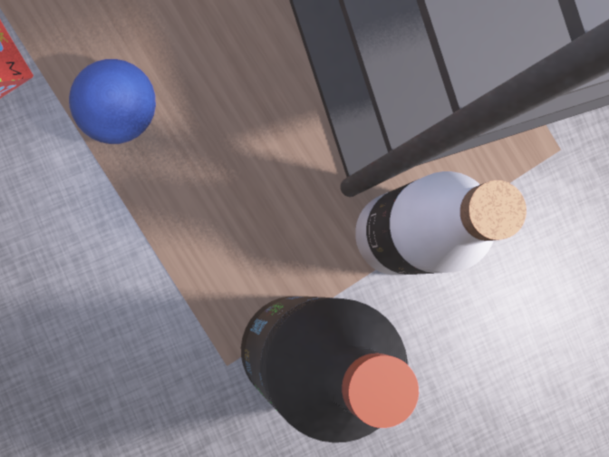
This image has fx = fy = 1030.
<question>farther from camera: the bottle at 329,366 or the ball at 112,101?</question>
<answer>The ball</answer>
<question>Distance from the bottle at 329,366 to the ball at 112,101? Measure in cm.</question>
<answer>Around 26.9cm</answer>
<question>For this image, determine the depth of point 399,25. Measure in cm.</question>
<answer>Around 59.8cm</answer>
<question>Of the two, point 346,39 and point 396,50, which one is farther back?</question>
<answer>Point 346,39</answer>
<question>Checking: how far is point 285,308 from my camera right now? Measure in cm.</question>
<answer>Around 60.3cm</answer>
